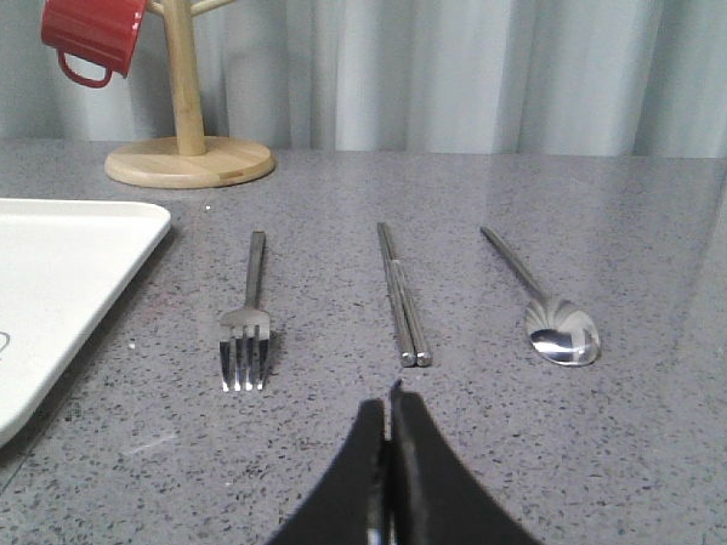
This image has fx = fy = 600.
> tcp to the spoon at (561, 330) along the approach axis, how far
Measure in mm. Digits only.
182
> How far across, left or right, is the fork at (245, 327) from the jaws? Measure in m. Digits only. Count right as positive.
-0.070
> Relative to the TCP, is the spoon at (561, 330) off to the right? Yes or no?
Yes.
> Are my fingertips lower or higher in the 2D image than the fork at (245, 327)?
Lower.
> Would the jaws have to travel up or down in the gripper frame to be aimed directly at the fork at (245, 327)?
down
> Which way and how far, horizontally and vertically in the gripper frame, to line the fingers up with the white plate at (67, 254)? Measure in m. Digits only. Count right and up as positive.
[-0.202, -0.049]
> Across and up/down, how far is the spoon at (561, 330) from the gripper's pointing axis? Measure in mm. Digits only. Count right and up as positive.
[89, -63]
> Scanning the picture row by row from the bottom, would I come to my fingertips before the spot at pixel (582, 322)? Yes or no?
Yes.
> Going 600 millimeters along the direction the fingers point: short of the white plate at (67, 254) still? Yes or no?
No.
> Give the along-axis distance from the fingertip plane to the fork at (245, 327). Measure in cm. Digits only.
16.7
